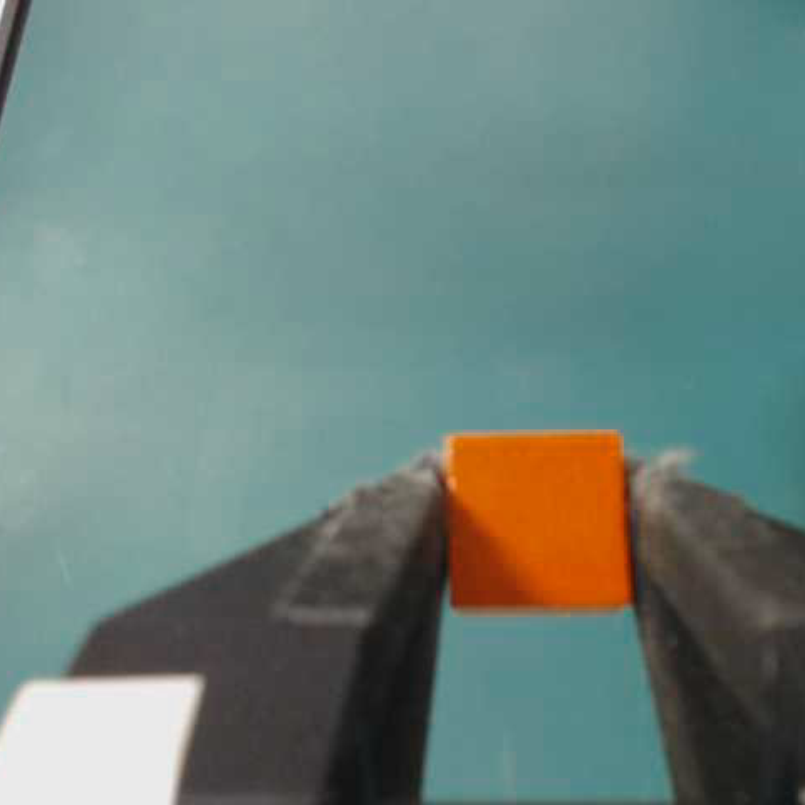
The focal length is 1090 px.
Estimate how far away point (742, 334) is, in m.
0.336
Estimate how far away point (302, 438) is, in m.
0.337
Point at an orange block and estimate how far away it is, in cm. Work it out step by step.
Position in the image: (535, 498)
Edge pixels: (536, 433), (541, 607)
Span in pixels = √((541 − 536)² + (607 − 433)²) = 174 px
Real span ≈ 2.2 cm
Distance = focal length × real span ÷ span in pixels = 1090 × 2.2 ÷ 174 = 13.8 cm
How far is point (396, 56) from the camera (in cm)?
36.2
